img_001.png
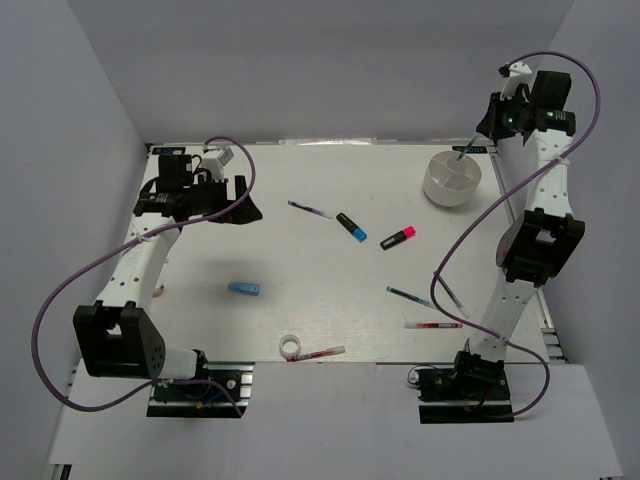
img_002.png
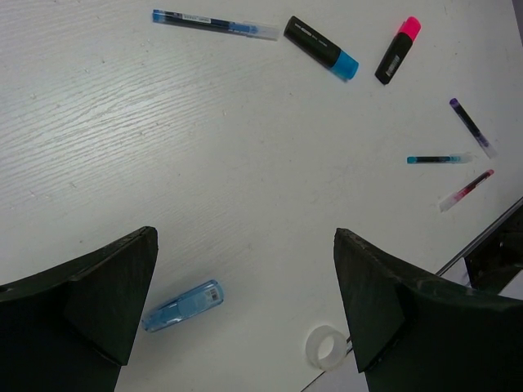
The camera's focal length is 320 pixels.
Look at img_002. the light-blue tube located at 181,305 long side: 8.6 cm
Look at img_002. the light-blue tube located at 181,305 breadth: 2.5 cm
